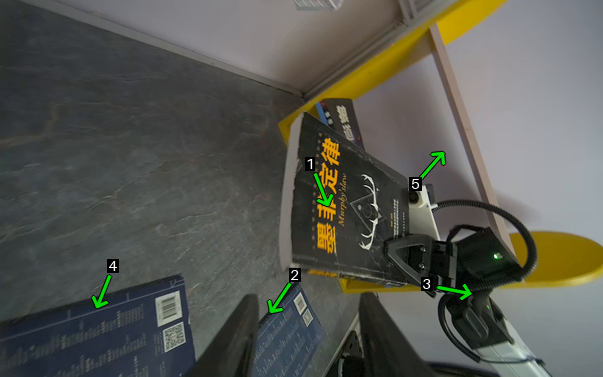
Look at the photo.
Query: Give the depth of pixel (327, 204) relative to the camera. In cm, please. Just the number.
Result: 20.8
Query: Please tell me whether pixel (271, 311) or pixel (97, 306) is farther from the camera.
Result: pixel (271, 311)
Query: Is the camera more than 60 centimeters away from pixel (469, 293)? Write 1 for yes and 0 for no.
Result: 0
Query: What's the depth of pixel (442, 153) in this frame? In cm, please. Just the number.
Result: 61.6
